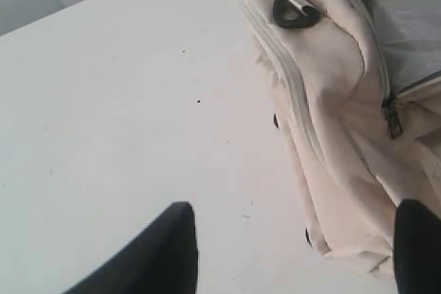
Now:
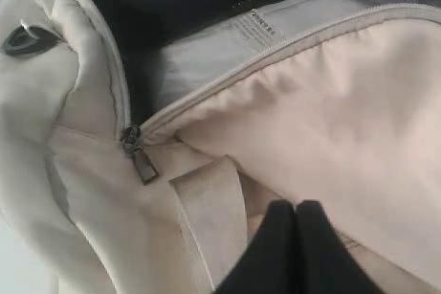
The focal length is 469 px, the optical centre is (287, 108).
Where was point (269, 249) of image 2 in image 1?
on the gripper
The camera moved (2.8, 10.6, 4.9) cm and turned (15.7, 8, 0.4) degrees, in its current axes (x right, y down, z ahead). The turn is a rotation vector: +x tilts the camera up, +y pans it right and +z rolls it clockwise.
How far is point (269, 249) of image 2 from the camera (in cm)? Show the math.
Match in image 1: it moves with the camera, so can't triangulate
Depth by eye ≈ 9.1 cm
